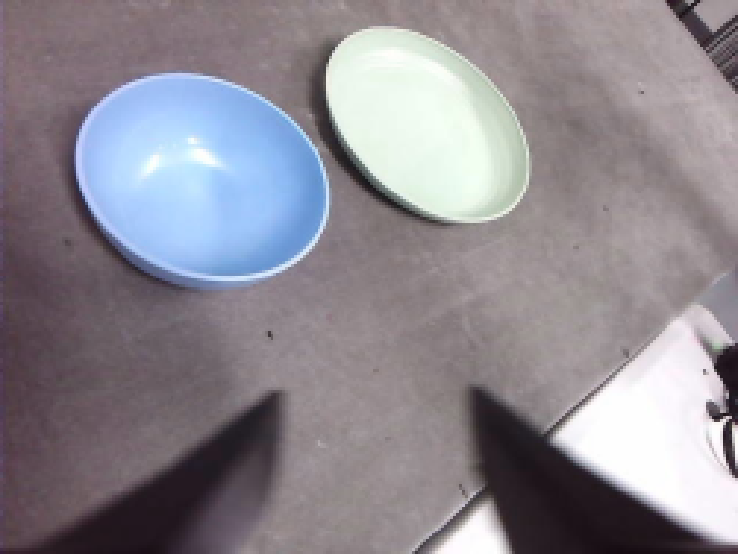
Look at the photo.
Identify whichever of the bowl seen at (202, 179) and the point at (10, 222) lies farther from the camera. bowl seen at (202, 179)
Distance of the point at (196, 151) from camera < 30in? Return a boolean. true
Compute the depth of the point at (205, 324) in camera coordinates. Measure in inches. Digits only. 12.2
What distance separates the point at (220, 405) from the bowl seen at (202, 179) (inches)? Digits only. 5.7
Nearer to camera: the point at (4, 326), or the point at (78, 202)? point at (4, 326)
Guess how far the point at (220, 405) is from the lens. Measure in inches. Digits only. 11.6
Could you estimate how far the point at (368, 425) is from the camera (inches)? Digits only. 13.0
